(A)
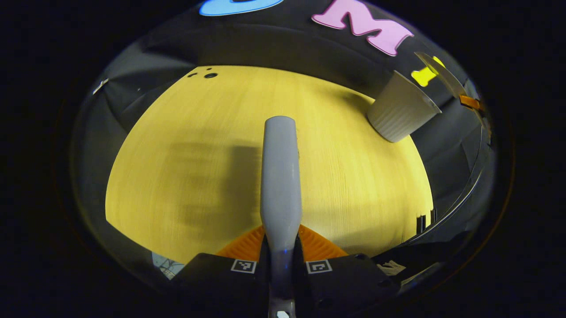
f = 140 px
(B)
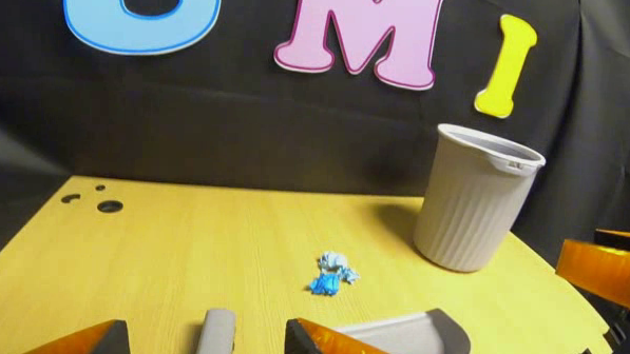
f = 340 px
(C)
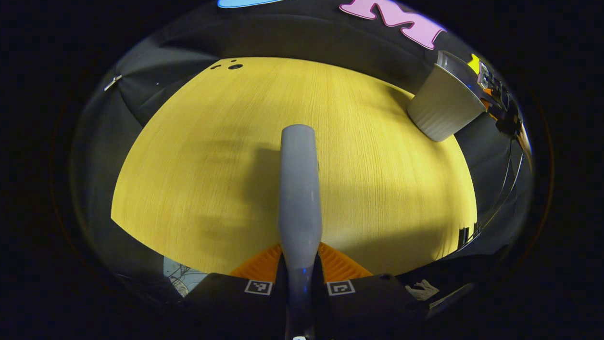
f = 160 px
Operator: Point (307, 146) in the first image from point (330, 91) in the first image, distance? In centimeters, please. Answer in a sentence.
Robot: A string stretched from point (307, 146) in the first image to point (330, 91) in the first image would measure 28.7 cm.
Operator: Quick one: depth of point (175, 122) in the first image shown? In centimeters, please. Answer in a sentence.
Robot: Point (175, 122) in the first image shown is at a depth of 22.5 cm.
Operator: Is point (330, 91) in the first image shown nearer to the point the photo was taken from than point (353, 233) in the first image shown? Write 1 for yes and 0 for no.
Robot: 0
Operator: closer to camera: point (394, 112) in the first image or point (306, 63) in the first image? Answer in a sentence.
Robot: From the camera's viewpoint, the closer of point (394, 112) in the first image and point (306, 63) in the first image is point (394, 112) in the first image.
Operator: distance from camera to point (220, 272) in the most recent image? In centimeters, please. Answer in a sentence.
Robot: The z-distance from the camera to point (220, 272) in the most recent image is 12.4 cm.
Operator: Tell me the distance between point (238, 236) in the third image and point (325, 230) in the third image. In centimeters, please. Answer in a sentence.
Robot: The 3D distance between point (238, 236) in the third image and point (325, 230) in the third image comes to 10.4 cm.
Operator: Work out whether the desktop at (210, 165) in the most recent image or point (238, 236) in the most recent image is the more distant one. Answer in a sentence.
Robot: Of the desktop at (210, 165) in the most recent image and point (238, 236) in the most recent image, the one with the larger depth is the desktop at (210, 165) in the most recent image.
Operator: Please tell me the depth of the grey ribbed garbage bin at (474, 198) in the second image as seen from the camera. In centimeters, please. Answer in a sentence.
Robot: The scene depth at the grey ribbed garbage bin at (474, 198) in the second image is 57.8 cm.
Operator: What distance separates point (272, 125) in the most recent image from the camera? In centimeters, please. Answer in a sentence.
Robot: Point (272, 125) in the most recent image appears at a camera distance of 23.4 cm.
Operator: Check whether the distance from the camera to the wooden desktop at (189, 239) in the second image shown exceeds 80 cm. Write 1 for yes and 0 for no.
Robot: 0
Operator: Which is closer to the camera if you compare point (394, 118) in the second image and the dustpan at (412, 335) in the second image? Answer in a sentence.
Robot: In the comparison between point (394, 118) in the second image and the dustpan at (412, 335) in the second image, the closer to the camera is the dustpan at (412, 335) in the second image.
